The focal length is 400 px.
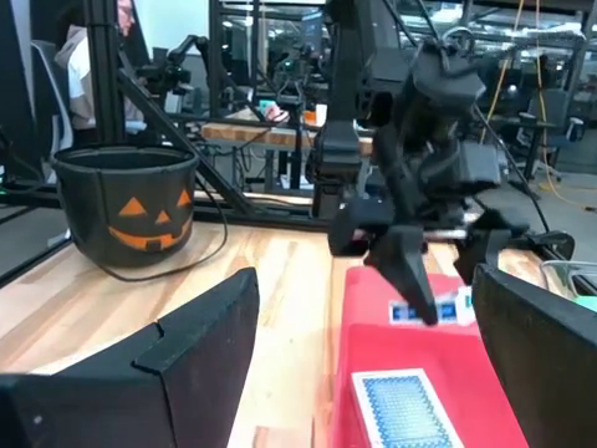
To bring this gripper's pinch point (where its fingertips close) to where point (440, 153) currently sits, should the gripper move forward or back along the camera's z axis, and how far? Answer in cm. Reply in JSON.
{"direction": "forward", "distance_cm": 22.3}

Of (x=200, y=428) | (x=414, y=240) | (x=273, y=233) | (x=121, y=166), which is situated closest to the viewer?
(x=200, y=428)

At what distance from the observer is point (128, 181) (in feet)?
1.567

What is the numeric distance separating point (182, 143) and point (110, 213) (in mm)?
206

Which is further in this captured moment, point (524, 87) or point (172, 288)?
point (524, 87)

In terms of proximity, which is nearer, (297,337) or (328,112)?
(297,337)

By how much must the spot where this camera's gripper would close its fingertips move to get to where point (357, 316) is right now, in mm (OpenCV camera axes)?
(44, 84, 333)

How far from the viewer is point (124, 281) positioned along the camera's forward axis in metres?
0.510

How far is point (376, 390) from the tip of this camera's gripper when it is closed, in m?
0.254

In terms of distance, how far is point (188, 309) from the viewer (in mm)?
83

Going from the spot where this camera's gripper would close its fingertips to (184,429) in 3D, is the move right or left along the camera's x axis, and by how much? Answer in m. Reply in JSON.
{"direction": "left", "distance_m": 0.040}

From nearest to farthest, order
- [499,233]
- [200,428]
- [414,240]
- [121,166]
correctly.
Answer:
[200,428] → [414,240] → [499,233] → [121,166]

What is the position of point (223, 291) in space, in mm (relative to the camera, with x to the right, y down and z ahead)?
(-17, 15, 93)

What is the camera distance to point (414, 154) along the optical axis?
0.362m

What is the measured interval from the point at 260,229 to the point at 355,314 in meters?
0.295

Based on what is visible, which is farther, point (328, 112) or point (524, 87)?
point (524, 87)

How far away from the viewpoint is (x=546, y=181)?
4434 mm

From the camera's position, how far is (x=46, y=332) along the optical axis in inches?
16.30

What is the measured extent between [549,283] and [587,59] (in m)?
5.295

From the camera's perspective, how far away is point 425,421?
11.76 inches

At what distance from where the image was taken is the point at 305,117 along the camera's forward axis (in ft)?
5.545

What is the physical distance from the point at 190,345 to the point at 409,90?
1.028 feet

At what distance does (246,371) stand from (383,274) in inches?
9.83

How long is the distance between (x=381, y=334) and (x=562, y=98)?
4917 millimetres

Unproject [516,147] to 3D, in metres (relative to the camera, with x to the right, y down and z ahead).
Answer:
(2.553, -0.897, 4.496)

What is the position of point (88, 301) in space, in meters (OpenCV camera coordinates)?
(-0.230, 0.086, 0.467)

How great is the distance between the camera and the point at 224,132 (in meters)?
1.681
